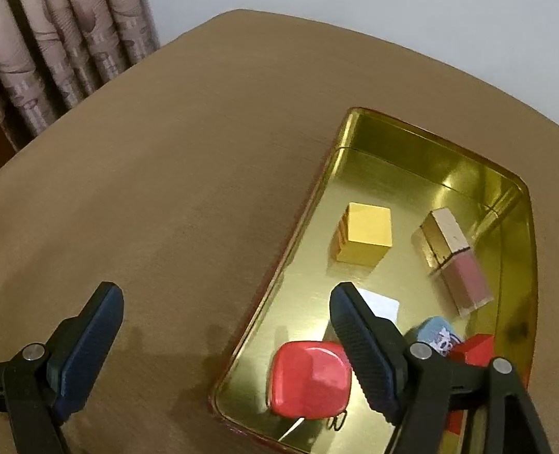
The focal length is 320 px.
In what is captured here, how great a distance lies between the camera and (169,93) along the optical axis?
1.024 ft

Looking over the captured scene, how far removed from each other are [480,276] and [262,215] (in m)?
0.170

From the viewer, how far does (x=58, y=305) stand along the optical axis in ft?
0.567

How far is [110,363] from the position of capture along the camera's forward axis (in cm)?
15.9

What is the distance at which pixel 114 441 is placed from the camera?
5.18 inches

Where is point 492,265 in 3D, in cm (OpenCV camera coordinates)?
(18.0, 3.5, 21.7)

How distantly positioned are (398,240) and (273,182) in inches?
4.21

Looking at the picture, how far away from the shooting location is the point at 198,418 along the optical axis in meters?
0.148

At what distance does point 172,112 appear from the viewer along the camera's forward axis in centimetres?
29.1

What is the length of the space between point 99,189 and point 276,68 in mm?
249

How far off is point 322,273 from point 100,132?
0.257m

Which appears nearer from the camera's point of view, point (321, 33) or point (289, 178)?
point (289, 178)

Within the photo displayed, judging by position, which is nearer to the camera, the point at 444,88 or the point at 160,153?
the point at 160,153

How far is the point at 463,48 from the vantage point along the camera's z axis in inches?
15.28

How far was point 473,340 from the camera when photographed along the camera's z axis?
0.157 m

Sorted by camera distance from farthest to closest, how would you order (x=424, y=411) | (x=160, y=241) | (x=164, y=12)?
(x=164, y=12) → (x=160, y=241) → (x=424, y=411)

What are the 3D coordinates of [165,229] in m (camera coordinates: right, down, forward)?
(-0.081, 0.002, 0.214)

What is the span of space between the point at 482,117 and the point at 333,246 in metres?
0.281

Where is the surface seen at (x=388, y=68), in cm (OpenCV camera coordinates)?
(15.3, -20.4, 36.2)

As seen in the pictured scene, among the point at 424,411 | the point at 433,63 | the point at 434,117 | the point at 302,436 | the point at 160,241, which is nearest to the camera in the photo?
the point at 424,411

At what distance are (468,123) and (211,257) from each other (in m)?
0.320

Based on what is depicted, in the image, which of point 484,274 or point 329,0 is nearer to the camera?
point 484,274

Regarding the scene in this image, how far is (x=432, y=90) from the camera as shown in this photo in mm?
337
